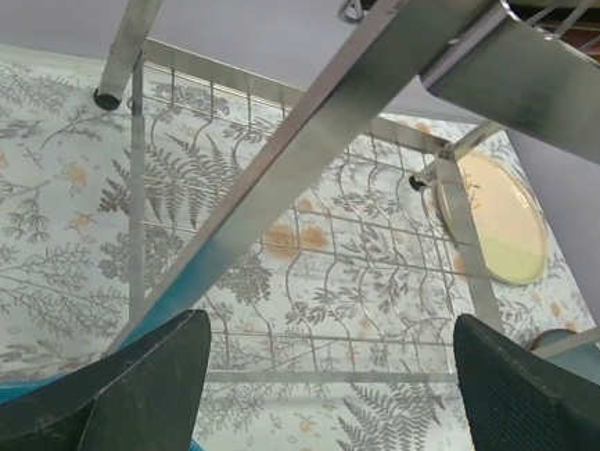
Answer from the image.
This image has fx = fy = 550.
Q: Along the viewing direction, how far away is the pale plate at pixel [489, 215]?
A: From the lens, the pale plate at pixel [489, 215] is about 73.6 cm away.
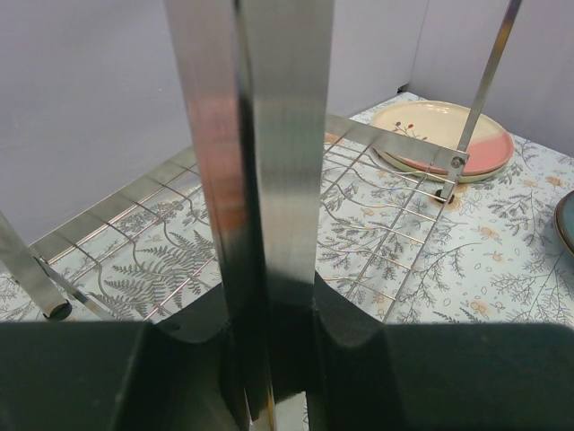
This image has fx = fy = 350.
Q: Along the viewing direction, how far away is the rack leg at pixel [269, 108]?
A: From the lens, the rack leg at pixel [269, 108] is about 5.2 cm away.
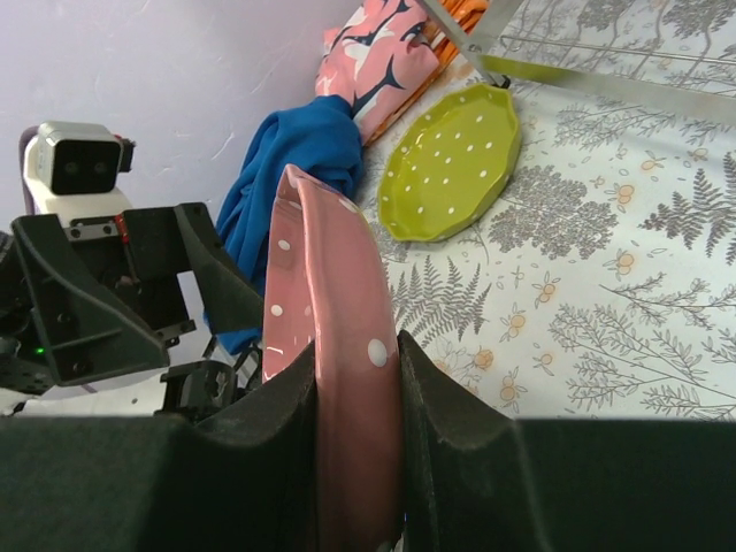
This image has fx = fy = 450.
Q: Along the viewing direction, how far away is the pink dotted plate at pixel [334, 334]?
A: From the lens, the pink dotted plate at pixel [334, 334] is about 10.6 cm away.
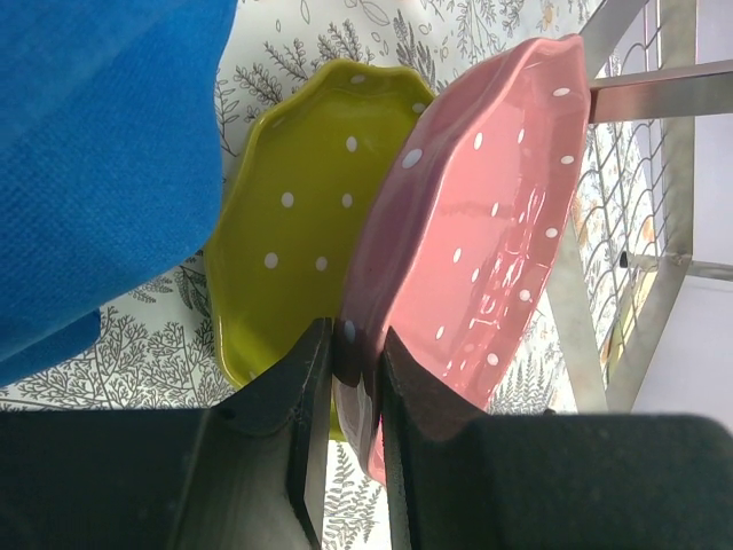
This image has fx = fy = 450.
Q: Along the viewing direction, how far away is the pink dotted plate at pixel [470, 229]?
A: From the lens, the pink dotted plate at pixel [470, 229] is about 21.5 cm away.
